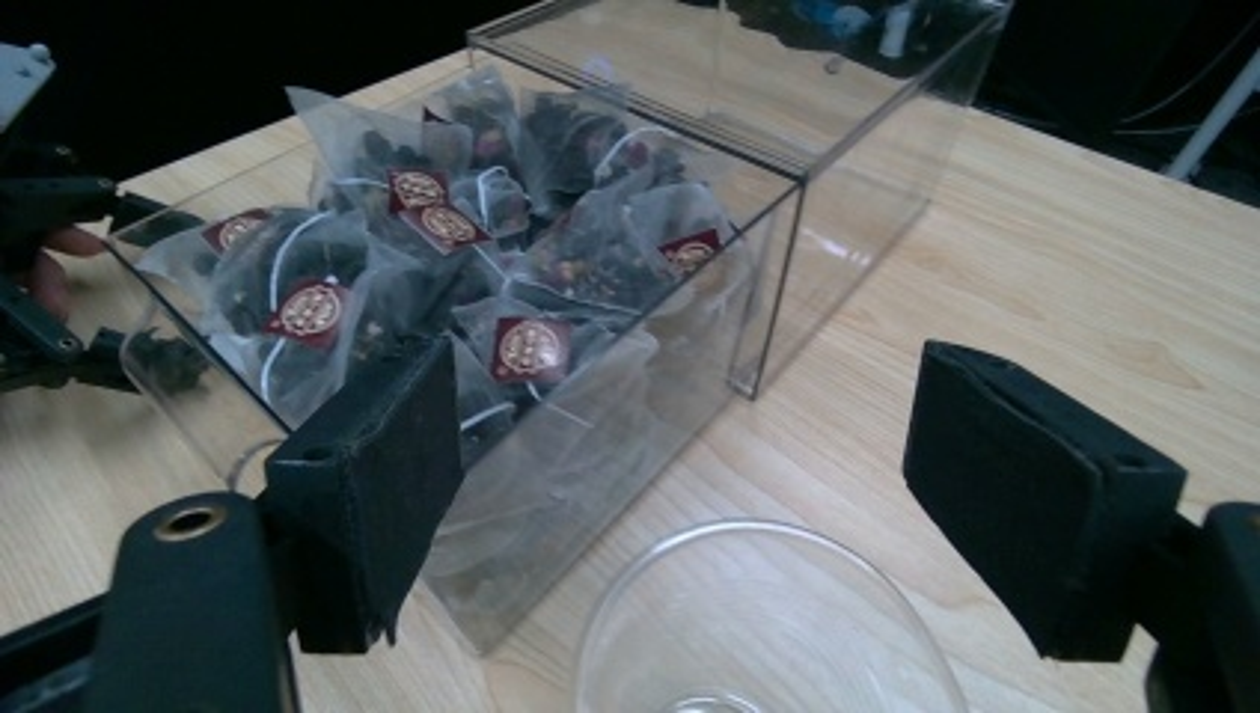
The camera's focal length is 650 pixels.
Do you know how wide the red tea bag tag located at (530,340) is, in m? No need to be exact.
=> 0.02 m
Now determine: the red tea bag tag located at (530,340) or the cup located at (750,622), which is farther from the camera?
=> the cup
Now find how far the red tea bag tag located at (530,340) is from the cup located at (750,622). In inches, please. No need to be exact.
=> 5 in
